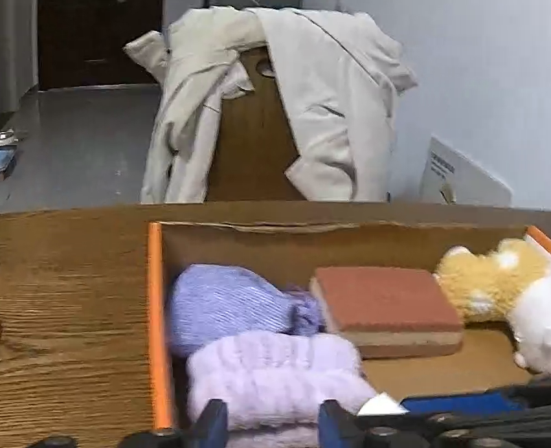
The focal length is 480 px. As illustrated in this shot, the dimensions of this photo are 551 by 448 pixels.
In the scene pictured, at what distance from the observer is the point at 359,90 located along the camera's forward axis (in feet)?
3.263

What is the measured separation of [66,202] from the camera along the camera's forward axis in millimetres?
2116

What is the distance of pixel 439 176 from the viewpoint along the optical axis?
1462 mm

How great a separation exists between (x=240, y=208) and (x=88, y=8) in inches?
167.18

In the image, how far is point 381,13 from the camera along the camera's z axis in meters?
1.823

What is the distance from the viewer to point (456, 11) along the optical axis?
4.413 feet

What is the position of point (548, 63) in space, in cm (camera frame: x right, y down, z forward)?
(65.5, -41.2, 100.2)

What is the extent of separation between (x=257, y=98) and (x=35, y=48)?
3.914 metres

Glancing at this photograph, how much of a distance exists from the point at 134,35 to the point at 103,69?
16.81 inches

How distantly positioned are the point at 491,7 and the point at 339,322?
126.1 centimetres

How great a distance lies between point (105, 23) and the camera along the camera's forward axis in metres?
3.987

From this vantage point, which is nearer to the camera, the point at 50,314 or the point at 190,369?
the point at 190,369

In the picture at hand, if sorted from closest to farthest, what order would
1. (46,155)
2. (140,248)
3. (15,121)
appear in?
(140,248) < (46,155) < (15,121)

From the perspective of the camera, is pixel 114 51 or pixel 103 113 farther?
pixel 114 51

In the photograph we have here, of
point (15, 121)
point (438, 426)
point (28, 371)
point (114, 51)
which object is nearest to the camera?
point (438, 426)

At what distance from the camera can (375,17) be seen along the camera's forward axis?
187.9 cm

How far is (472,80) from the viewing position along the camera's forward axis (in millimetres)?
1301

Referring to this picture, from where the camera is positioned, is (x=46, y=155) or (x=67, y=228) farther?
(x=46, y=155)

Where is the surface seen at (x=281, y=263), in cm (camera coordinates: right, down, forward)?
(0.5, 2.9, 35.0)

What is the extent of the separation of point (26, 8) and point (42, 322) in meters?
4.236

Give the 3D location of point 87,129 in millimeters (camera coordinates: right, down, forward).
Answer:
(-1265, -674, 3090)

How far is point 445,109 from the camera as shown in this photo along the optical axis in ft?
4.746

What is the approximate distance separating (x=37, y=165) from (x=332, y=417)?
275.5 cm
